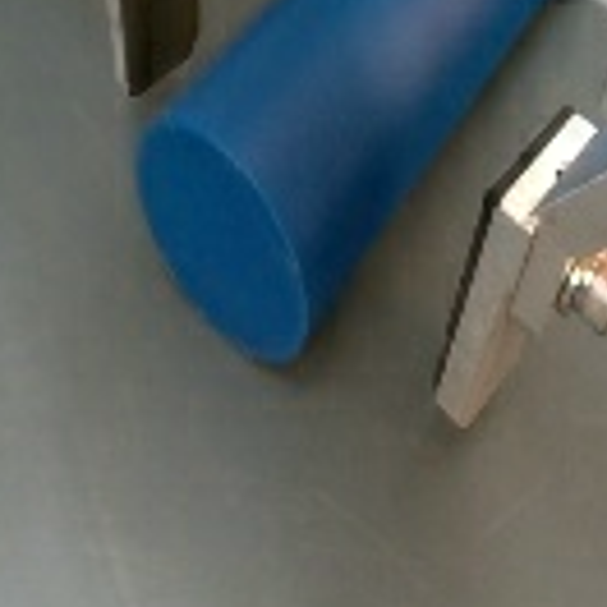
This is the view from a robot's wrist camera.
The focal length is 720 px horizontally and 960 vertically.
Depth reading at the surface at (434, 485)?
about 13.4cm
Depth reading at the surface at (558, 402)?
about 14.4cm
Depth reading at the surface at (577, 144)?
about 11.0cm
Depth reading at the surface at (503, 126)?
about 17.9cm
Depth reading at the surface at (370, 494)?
about 13.2cm
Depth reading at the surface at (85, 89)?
about 17.6cm
